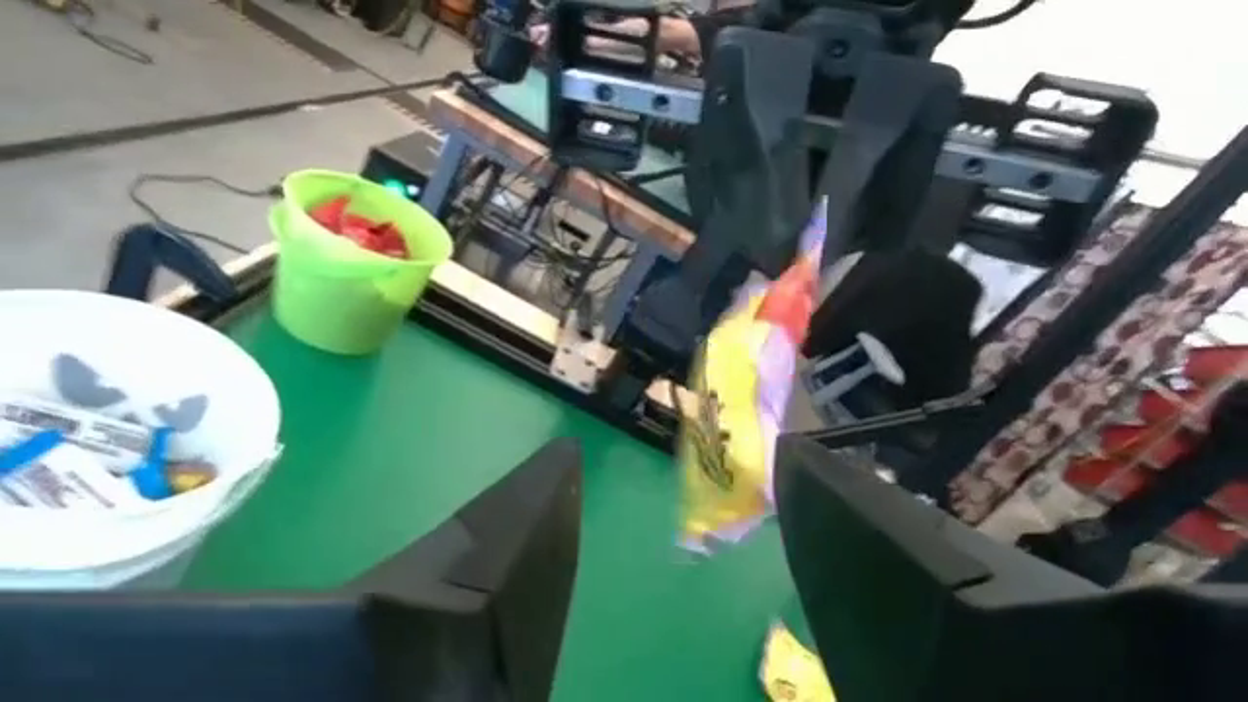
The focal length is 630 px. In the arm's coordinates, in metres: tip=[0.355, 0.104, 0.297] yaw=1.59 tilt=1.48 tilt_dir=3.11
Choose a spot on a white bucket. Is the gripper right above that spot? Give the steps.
White bucket: at (108, 439)
Spot straight below the gripper: (686, 466)
Offset right in the picture ≈ -0.197 m
Offset up in the picture ≈ 0.190 m
Picture right, in the arm's axes = (cos(yaw), sin(yaw)) = (cos(1.59), sin(1.59)) = (-0.019, 1.000)
Picture up, in the arm's axes = (-sin(yaw), cos(yaw)) = (-1.000, -0.019)
Move = offset right × picture right + offset up × picture up = -0.197 × (-0.019, 1.000) + 0.190 × (-1.000, -0.019) = (-0.186, -0.201) m
Target = tip + move = (0.355, 0.104) + (-0.186, -0.201) = (0.169, -0.097) m
Length of the move = √((-0.186)² + (-0.201)²) = 0.274 m
Lined up (within 0.02 m)? 0.274 ≥ 0.02, so no
